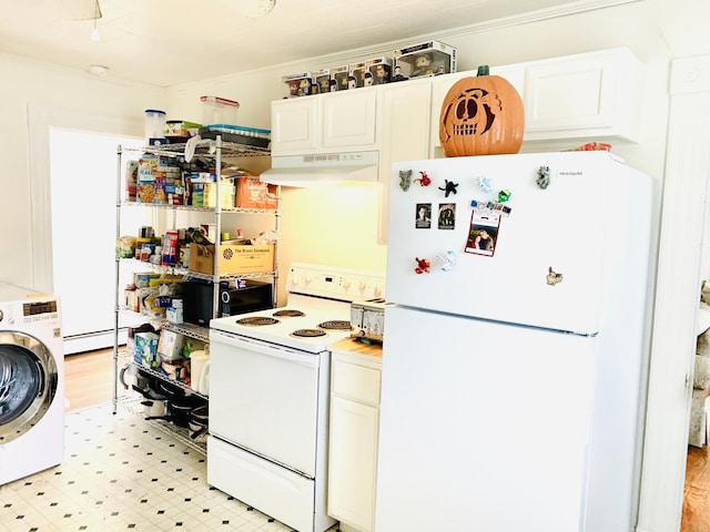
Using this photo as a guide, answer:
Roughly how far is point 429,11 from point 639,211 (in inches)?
48.8

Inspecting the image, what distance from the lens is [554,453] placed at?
1.62 m

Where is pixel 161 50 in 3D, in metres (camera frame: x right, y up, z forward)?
(-1.13, 1.26, 3.15)

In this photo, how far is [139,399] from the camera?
3816 mm

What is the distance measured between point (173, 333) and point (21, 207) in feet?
4.58

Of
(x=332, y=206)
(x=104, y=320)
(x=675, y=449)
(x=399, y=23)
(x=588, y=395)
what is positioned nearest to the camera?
(x=588, y=395)

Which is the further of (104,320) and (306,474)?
(104,320)

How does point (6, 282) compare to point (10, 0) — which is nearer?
point (10, 0)

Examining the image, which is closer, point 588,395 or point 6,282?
point 588,395

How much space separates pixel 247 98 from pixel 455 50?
160 centimetres

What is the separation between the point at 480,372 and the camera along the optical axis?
5.68 feet

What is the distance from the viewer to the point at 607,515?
189cm

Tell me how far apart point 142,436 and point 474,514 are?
7.62 ft

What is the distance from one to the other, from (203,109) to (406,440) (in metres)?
2.33

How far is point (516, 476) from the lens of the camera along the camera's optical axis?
66.4 inches

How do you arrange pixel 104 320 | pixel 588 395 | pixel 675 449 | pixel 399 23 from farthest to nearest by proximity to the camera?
1. pixel 104 320
2. pixel 399 23
3. pixel 675 449
4. pixel 588 395

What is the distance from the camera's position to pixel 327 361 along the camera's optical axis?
2316 mm

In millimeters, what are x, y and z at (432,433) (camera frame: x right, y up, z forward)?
(267, -583, 1868)

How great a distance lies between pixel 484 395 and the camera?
5.68 ft

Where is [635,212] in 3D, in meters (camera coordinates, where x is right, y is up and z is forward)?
(0.95, 0.18, 1.83)

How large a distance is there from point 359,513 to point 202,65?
110 inches

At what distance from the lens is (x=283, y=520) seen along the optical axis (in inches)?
96.3

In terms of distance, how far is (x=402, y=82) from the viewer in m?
2.45
